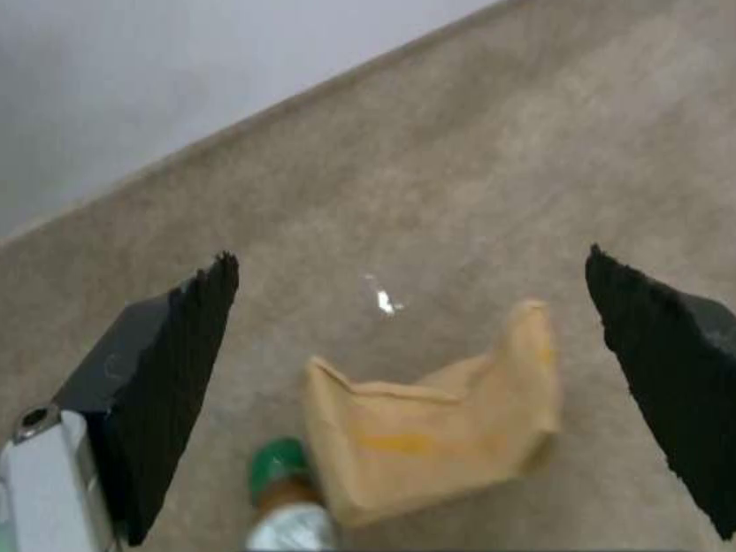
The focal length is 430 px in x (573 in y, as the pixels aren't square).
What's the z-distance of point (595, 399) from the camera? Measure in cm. 32.5 cm
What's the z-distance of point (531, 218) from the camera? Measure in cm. 41.7 cm
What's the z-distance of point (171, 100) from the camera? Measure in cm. 44.8 cm
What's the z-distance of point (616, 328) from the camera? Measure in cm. 10.8 cm
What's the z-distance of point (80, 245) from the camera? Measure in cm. 44.4 cm
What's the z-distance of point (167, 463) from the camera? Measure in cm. 8.9 cm
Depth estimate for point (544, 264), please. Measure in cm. 38.9 cm
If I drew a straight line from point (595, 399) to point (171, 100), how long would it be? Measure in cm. 45.1 cm
